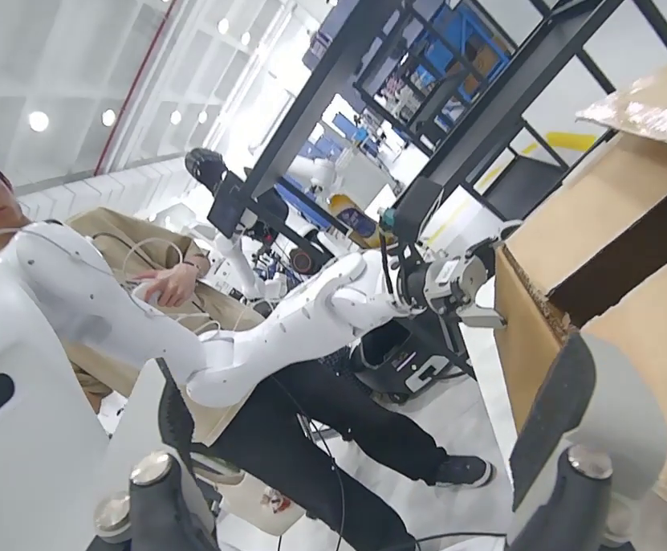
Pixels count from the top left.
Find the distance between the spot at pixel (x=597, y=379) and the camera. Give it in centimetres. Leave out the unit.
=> 7.1
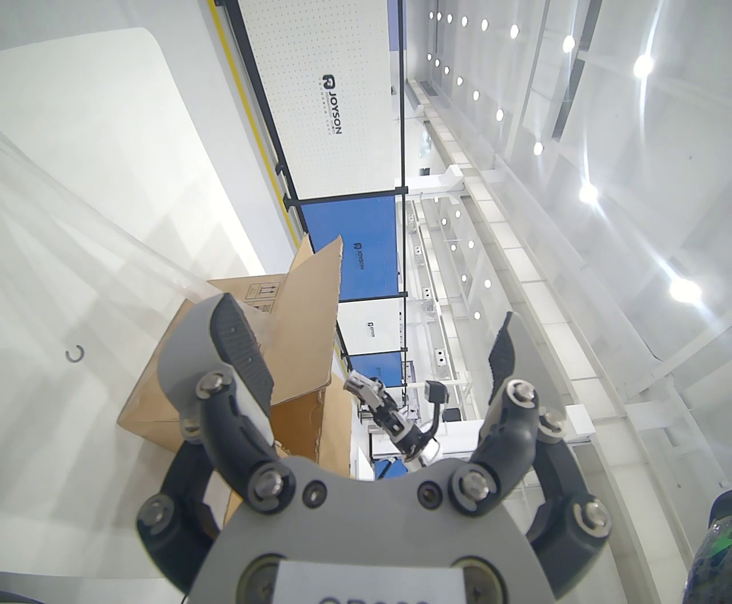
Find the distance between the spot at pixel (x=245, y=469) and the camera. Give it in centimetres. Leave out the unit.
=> 6.6
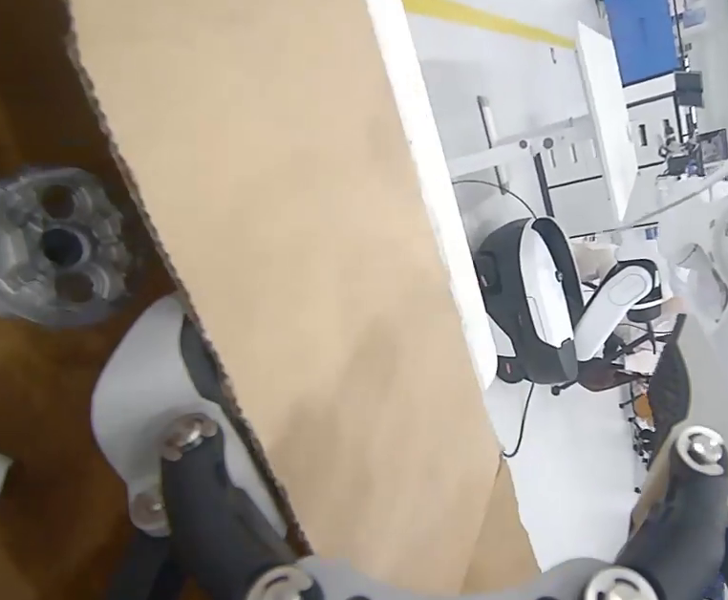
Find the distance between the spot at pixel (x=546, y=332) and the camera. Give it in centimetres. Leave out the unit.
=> 172.6
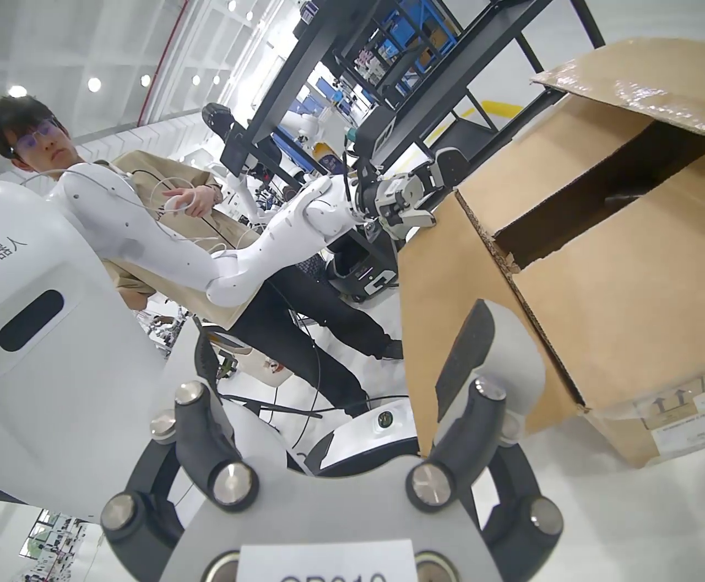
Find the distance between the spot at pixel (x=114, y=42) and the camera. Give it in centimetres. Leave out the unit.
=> 294.1
